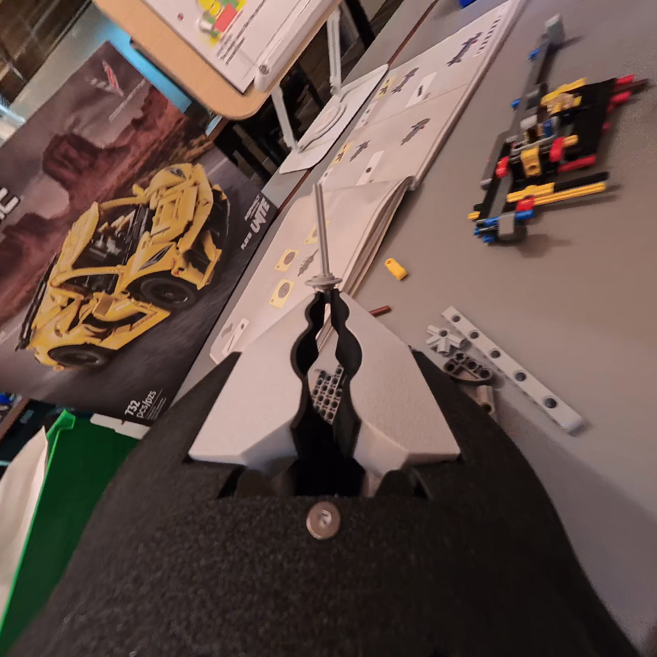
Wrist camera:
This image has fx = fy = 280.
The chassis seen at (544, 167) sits 7 inches from the camera.
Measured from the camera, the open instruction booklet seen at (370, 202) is 11 inches away.
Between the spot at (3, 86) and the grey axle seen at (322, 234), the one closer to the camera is the grey axle seen at (322, 234).
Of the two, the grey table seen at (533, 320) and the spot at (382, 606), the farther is the grey table seen at (533, 320).
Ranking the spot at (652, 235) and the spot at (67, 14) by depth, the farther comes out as the spot at (67, 14).
